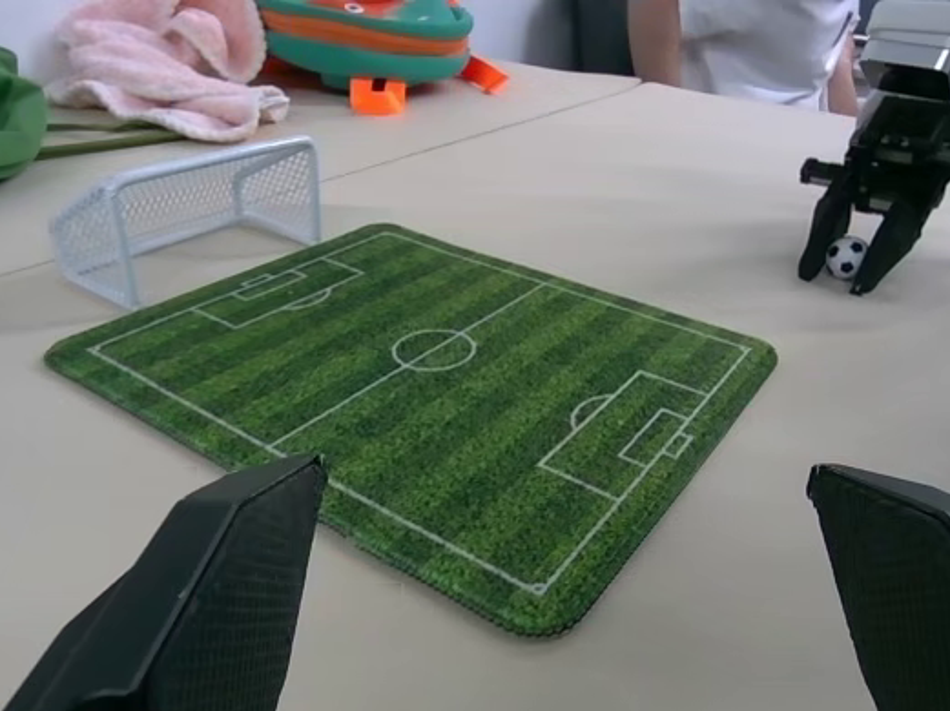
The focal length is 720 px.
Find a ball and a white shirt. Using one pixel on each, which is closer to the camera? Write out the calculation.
Ball: pixel (850, 254), depth ~ 38.8 cm
White shirt: pixel (753, 28), depth ~ 109.7 cm
Compare the depths: 38.8 < 109.7
Answer: ball
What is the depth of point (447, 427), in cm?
25.7
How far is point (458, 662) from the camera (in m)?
0.179
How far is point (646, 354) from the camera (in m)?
0.307
